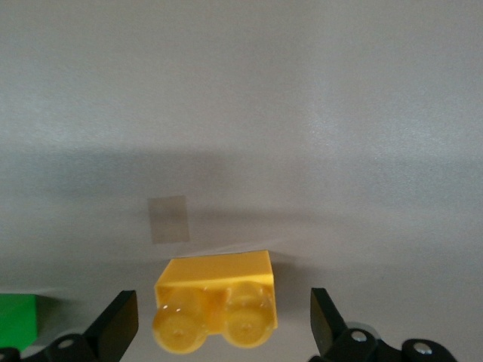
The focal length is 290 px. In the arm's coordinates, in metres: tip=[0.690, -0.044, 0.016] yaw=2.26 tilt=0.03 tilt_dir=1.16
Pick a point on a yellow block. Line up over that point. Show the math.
Yellow block: pixel (216, 302)
Spot straight below the gripper: (225, 294)
Error right in the picture ≈ -0.003 m
Error up in the picture ≈ -0.001 m
Picture right, in the arm's axes = (cos(yaw), sin(yaw)) = (cos(2.26), sin(2.26)) = (-0.636, 0.772)
Picture up, in the arm's axes = (-sin(yaw), cos(yaw)) = (-0.772, -0.636)
Move = error right * picture right + error up * picture up = -0.003 * (-0.636, 0.772) + (-0.001) * (-0.772, -0.636) = (0.003, -0.002) m
Goal = tip + move = (0.690, -0.044) + (0.003, -0.002) = (0.693, -0.046) m
Distance to move = sqrt(0.003^2 + (-0.002)^2) = 0.004 m
Lined up before the move (within 0.02 m)? 0.004 < 0.02, so yes
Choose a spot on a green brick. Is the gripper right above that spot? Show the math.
Green brick: pixel (17, 320)
Spot straight below the gripper: (225, 294)
Error right in the picture ≈ -0.125 m
Error up in the picture ≈ -0.019 m
Picture right, in the arm's axes = (cos(yaw), sin(yaw)) = (cos(2.26), sin(2.26)) = (-0.636, 0.772)
Picture up, in the arm's axes = (-sin(yaw), cos(yaw)) = (-0.772, -0.636)
Move = error right * picture right + error up * picture up = -0.125 * (-0.636, 0.772) + (-0.019) * (-0.772, -0.636) = (0.094, -0.084) m
Goal = tip + move = (0.690, -0.044) + (0.094, -0.084) = (0.784, -0.128) m
Distance to move = sqrt(0.094^2 + (-0.084)^2) = 0.126 m
Lined up (within 0.02 m)? 0.126 >= 0.02, so no
